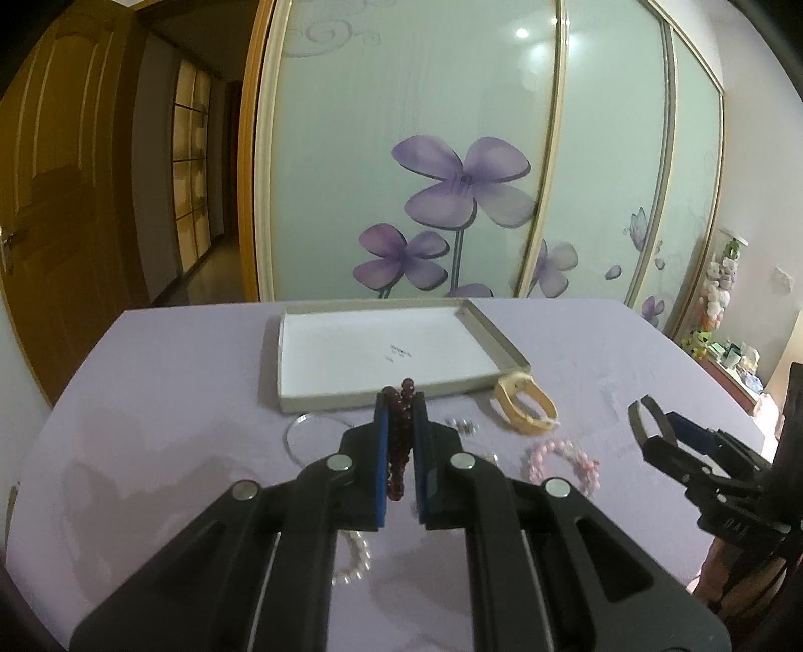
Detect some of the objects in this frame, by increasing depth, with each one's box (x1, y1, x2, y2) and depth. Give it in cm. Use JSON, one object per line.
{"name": "white pearl bracelet", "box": [332, 531, 371, 585], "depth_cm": 17.6}
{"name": "white pearl bracelet", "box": [529, 440, 600, 498], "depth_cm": 24.9}

